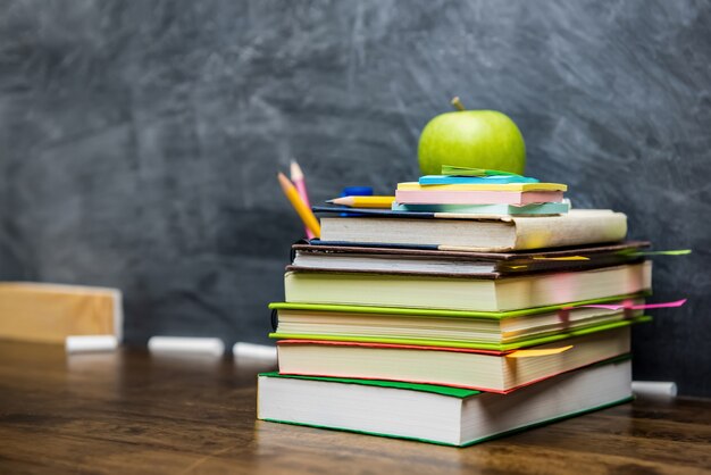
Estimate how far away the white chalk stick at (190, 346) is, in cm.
153.4
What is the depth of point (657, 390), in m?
1.302
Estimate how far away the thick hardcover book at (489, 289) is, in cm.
116.0
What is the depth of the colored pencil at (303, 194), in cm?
132.4
